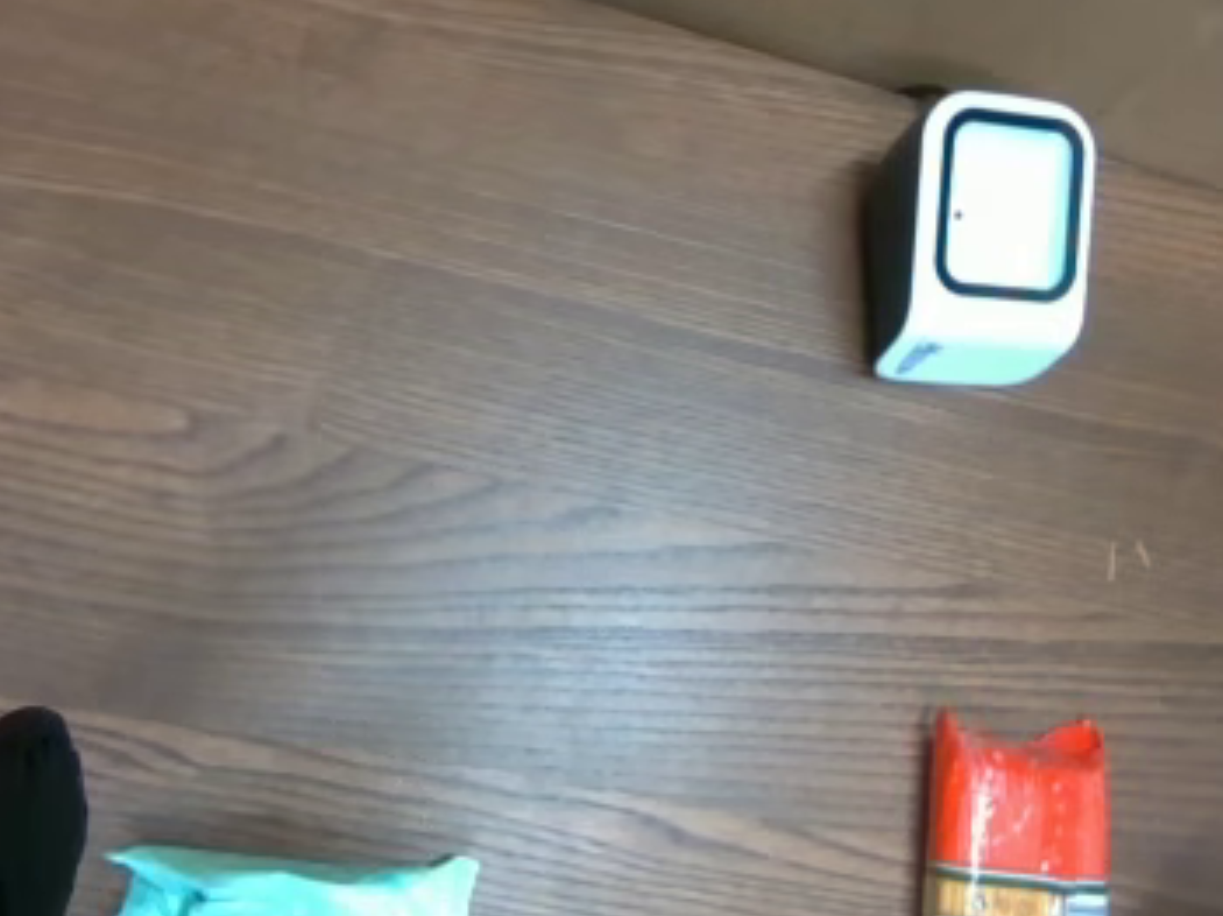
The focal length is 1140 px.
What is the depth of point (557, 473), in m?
0.509
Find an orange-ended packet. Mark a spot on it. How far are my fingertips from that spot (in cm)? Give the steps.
Where the fingertips would meet: pixel (654, 776), depth: about 9.5 cm
Orange-ended packet: pixel (1018, 791), depth: about 49.9 cm
Forward = object depth - fingertip depth = 49.9 - 9.5 = 40.4 cm
Right of the fingertips: about 15.7 cm
Down from the fingertips: about 15.1 cm
Total distance = sqrt(forward^2 + right^2 + down^2) = sqrt(40.4^2 + 15.7^2 + 15.1^2) = 45.9 cm
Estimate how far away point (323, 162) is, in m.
0.524
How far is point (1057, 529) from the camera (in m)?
0.565
